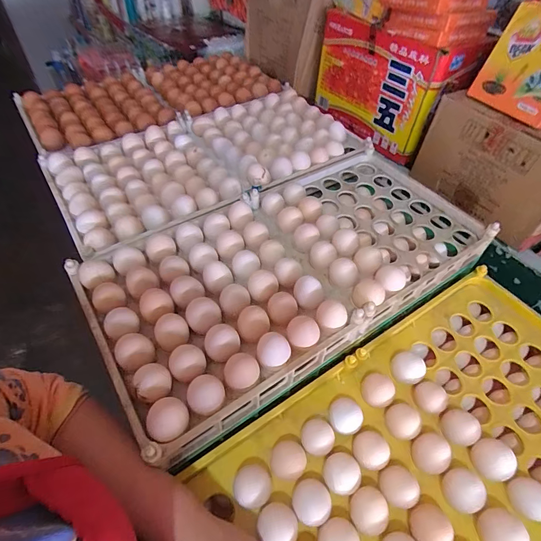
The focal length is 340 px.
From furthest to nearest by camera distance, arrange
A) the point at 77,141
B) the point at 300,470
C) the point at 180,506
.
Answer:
the point at 77,141 → the point at 300,470 → the point at 180,506

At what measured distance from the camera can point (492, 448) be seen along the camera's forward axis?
15.73 inches

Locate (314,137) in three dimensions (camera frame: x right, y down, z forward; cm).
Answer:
(9.1, -27.2, 70.1)

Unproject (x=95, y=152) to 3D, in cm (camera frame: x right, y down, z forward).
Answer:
(-33.9, -22.7, 66.0)

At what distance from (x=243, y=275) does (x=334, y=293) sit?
5.18 inches

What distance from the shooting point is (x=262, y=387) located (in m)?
0.38

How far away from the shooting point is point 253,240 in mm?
534

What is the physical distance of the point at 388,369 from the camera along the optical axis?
0.47 metres

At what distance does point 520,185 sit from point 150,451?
2.126ft

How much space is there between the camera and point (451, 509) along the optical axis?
0.38 metres

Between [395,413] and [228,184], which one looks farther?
[228,184]

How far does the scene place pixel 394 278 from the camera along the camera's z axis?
47.9cm

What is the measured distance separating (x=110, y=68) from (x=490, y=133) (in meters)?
0.93

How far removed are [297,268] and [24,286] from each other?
180.0 cm

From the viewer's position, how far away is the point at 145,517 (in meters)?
0.30

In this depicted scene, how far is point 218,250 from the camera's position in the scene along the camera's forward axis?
514mm

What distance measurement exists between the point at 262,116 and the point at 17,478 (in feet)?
2.45

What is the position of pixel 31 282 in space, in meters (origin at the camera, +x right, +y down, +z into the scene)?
(-1.220, 0.059, 1.741)

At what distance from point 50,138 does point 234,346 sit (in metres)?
0.61

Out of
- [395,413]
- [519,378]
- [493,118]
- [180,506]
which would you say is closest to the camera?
[180,506]

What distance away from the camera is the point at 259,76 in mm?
878

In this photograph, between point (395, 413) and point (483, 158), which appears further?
point (483, 158)

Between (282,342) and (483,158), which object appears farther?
(483,158)
